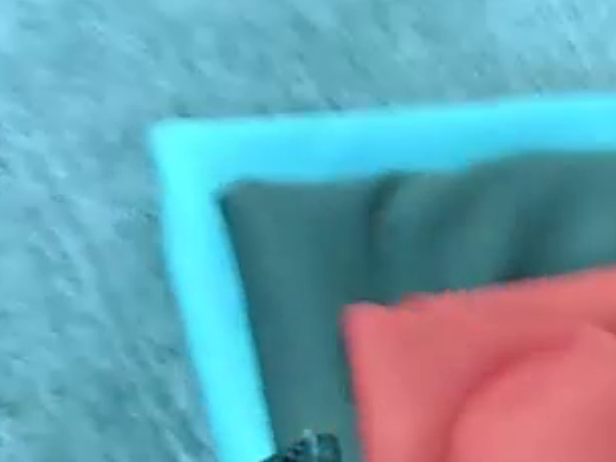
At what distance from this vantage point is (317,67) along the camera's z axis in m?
0.295

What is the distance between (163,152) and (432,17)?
0.108m

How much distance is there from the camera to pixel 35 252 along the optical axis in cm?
25.8

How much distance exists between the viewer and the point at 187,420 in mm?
261

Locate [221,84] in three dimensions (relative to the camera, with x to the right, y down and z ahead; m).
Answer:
(-0.026, -0.044, 0.285)

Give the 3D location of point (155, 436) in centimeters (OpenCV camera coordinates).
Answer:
(-4.3, 5.7, 25.7)

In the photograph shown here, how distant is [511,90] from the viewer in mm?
315

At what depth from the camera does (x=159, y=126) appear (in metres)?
0.274

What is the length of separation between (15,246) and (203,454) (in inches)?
3.02

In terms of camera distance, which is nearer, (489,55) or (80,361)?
(80,361)

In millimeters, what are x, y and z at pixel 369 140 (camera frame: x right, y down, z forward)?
(18, -27, 277)

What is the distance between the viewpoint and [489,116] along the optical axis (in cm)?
29.9

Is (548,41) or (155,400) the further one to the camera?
(548,41)

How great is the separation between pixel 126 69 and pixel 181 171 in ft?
0.133

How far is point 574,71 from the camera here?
32.5cm

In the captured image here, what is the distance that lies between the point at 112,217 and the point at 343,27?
9.7cm

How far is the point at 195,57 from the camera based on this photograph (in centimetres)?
28.4

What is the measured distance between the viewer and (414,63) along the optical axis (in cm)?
30.6

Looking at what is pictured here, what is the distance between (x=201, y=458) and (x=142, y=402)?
0.075 feet

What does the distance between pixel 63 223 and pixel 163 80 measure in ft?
0.170

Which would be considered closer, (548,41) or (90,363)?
(90,363)
